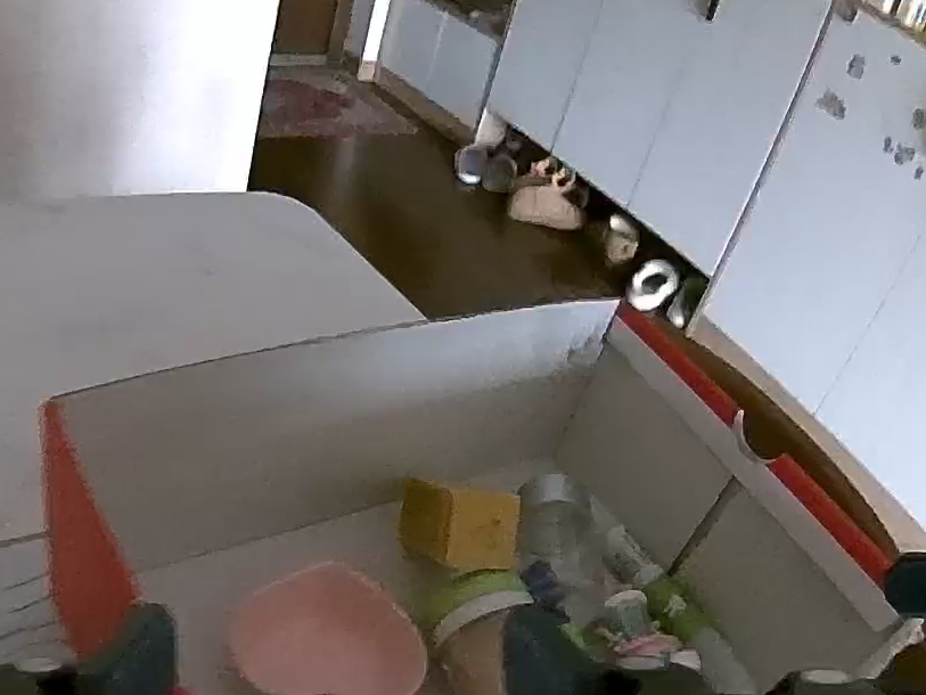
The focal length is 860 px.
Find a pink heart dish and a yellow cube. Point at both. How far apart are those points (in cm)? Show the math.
Pink heart dish: at (321, 632), depth ≈ 32.0 cm
Yellow cube: at (460, 530), depth ≈ 32.2 cm
Gap across the image ≈ 6.6 cm
Depth gap = 32.2 − 32.0 = 0.2 cm
Straight-line distance = √(gap across the image² + depth gap²) = √(6.6² + 0.2²) = 6.6 cm
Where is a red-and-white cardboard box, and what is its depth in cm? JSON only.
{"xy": [201, 483], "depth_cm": 32.9}
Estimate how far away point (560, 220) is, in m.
2.29
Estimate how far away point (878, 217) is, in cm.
149.4
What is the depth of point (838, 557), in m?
0.30
